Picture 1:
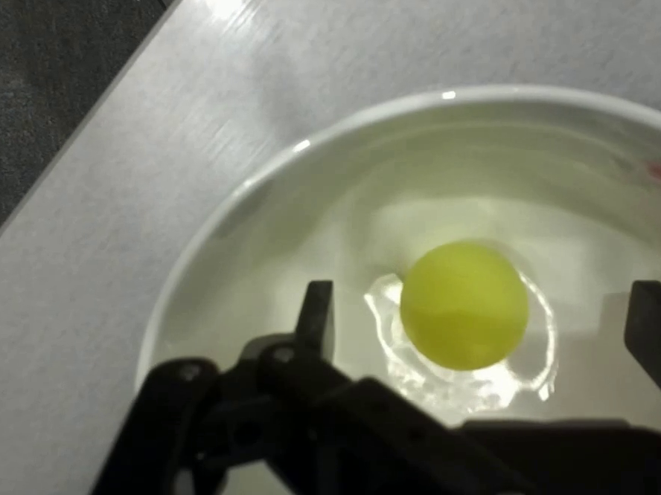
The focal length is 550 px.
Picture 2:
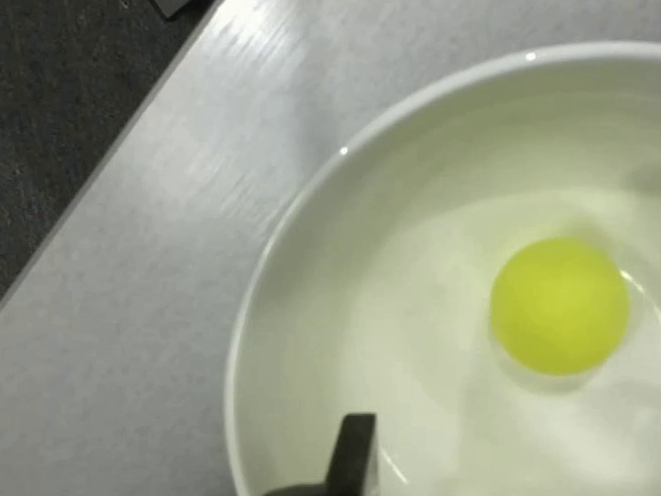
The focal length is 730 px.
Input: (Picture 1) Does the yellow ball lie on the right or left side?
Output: right
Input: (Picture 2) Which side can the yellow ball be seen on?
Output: right
